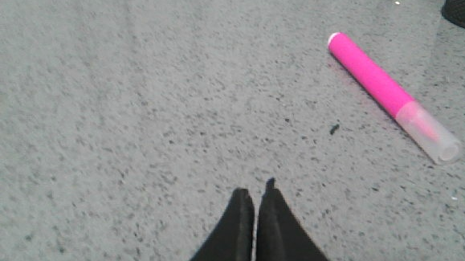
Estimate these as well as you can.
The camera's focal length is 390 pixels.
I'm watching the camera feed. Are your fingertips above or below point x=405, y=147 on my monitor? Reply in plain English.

The fingertips appear below point x=405, y=147 in the 2D image.

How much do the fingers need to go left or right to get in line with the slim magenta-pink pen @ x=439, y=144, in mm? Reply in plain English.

The lateral offset of the slim magenta-pink pen @ x=439, y=144 from the gripper fingertips is 90 millimeters right.

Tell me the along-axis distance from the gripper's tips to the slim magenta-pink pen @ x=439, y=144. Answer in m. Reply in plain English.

For the fingertips to be even with the slim magenta-pink pen @ x=439, y=144, the arm must advance 0.077 meters.

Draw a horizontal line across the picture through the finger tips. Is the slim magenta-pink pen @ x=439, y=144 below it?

No.

